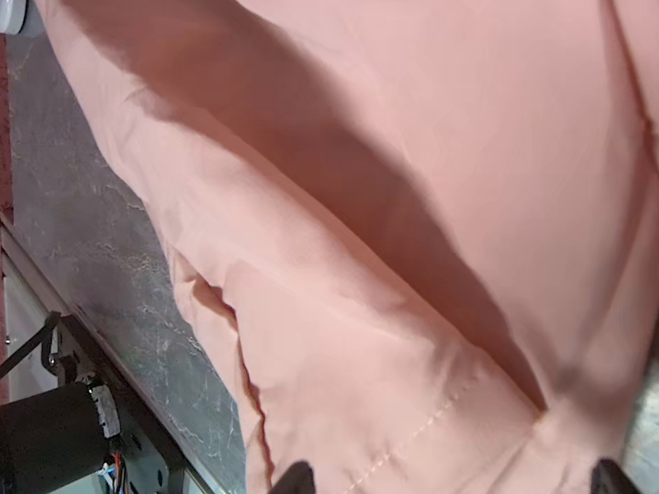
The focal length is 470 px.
### Tell me the distance from the viewpoint to pixel [247, 430]. Report lengths in cm.
approx. 21.1 cm

### Does pixel [247, 434] appear deeper in the image than pixel [287, 463]? (yes/no)
yes

### Verify: pixel [151, 94] has smaller depth from the camera than pixel [639, 8]. (yes/no)
no

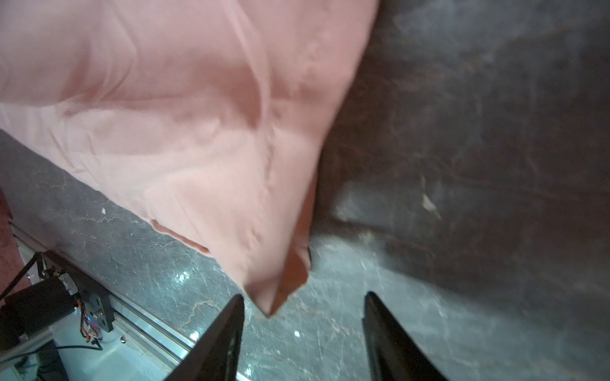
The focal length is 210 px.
### Tell me the distance from the viewpoint to pixel [114, 313]. Report lengths in cm.
approx. 31.3 cm

### Does pixel [148, 272] appear deeper in the image than pixel [376, 270]? (yes/no)
yes

### Verify: pixel [72, 271] has smaller depth from the camera than pixel [394, 122]. (yes/no)
no

